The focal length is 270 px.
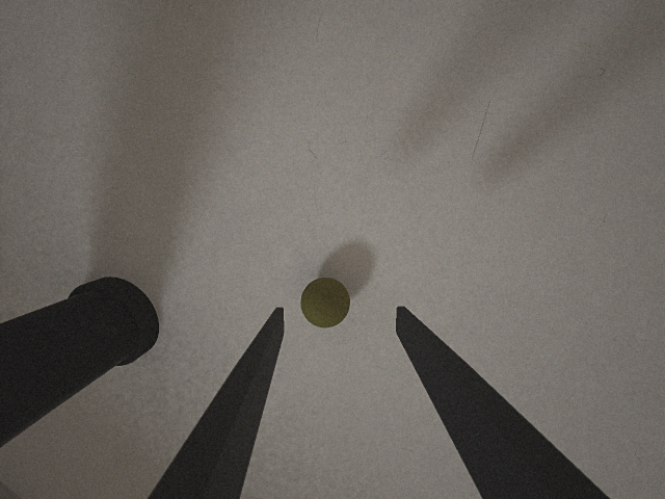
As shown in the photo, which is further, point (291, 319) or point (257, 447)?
point (257, 447)

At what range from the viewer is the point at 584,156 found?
182mm

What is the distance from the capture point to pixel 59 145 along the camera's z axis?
0.244 m

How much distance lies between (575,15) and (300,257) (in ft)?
0.797

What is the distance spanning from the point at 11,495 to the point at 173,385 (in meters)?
0.366

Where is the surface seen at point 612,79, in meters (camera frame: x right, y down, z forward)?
(0.178, -0.108, 0.170)

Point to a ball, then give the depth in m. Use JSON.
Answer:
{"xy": [325, 303], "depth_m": 0.197}

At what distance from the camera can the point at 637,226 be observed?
18.6 cm

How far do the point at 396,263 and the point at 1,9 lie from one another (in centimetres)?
39.1

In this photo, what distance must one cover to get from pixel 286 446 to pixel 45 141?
37.7cm

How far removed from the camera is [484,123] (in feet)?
0.613

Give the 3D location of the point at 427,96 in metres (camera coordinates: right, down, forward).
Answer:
(0.067, -0.108, 0.189)

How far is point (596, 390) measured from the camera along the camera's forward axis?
8.57 inches

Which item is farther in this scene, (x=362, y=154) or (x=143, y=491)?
(x=143, y=491)

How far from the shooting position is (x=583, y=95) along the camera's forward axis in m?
0.174

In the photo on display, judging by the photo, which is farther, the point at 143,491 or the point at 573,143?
the point at 143,491

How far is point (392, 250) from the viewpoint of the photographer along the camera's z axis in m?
0.218

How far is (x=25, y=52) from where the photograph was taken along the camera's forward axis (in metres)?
0.229
